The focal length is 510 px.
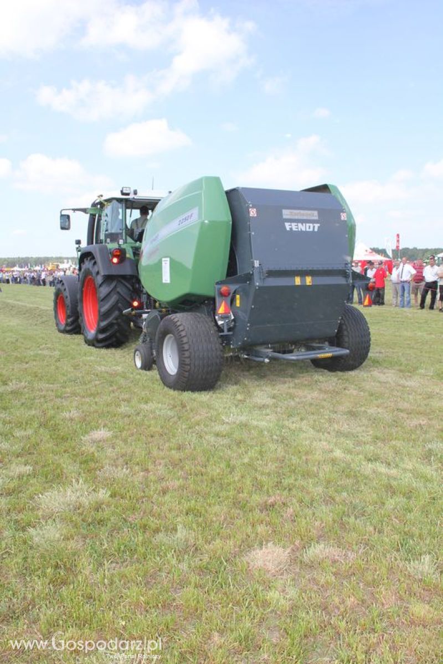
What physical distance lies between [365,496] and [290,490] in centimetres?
42

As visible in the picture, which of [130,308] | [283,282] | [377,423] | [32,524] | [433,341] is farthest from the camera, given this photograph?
[433,341]

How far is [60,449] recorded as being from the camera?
3.50m

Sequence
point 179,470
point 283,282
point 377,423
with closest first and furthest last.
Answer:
1. point 179,470
2. point 377,423
3. point 283,282

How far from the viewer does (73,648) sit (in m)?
1.78

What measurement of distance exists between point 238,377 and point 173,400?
124 cm

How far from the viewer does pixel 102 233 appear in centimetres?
827

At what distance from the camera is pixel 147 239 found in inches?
250

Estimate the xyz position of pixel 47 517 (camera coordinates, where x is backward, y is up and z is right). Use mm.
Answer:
(-2619, -962, -902)

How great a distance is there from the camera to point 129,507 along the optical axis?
2727mm

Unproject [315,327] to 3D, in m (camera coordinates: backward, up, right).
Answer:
(-5.51, 0.05, 1.03)

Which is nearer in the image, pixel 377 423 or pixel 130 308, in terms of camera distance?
pixel 377 423

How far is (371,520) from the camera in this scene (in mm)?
2578

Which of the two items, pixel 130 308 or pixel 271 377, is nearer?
pixel 271 377

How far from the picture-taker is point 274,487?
2.96 m

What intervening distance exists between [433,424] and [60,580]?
10.1 feet

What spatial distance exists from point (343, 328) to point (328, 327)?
458mm

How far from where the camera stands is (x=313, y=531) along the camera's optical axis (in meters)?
2.48

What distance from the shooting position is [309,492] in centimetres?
289

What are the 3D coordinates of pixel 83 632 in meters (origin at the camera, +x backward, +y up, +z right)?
(-1.85, -1.10, -0.51)

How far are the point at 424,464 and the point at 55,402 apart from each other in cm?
317

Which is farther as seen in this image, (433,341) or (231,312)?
(433,341)

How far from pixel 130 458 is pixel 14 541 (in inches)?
41.8
